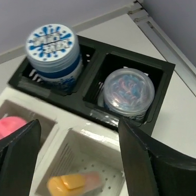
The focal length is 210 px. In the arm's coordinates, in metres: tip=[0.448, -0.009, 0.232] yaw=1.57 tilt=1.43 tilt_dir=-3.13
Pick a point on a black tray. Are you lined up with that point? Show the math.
Black tray: at (163, 75)
Spot straight below the gripper: (97, 175)
Offset right in the image ≈ 0.091 m
Offset up in the image ≈ 0.090 m
Image right, in the arm's axes = (cos(yaw), sin(yaw)) = (cos(1.57), sin(1.57)) = (0.001, 1.000)
Image up, in the arm's axes = (-sin(yaw), cos(yaw)) = (-1.000, 0.001)
Move = offset right * image right + offset up * image up = 0.091 * (0.001, 1.000) + 0.090 * (-1.000, 0.001) = (-0.090, 0.091) m
New position = tip + move = (0.448, -0.009) + (-0.090, 0.091) = (0.358, 0.082) m
Distance to move = sqrt((-0.090)^2 + 0.091^2) = 0.128 m
Lined up (within 0.02 m)? 0.128 >= 0.02, so no
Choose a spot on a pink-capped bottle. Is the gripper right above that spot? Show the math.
Pink-capped bottle: at (7, 127)
Spot straight below the gripper: (97, 175)
Offset right in the image ≈ -0.079 m
Offset up in the image ≈ 0.020 m
Image right, in the arm's axes = (cos(yaw), sin(yaw)) = (cos(1.57), sin(1.57)) = (0.001, 1.000)
Image up, in the arm's axes = (-sin(yaw), cos(yaw)) = (-1.000, 0.001)
Move = offset right * image right + offset up * image up = -0.079 * (0.001, 1.000) + 0.020 * (-1.000, 0.001) = (-0.020, -0.079) m
New position = tip + move = (0.448, -0.009) + (-0.020, -0.079) = (0.428, -0.088) m
Distance to move = sqrt((-0.020)^2 + (-0.079)^2) = 0.081 m
Lined up (within 0.02 m)? 0.081 >= 0.02, so no
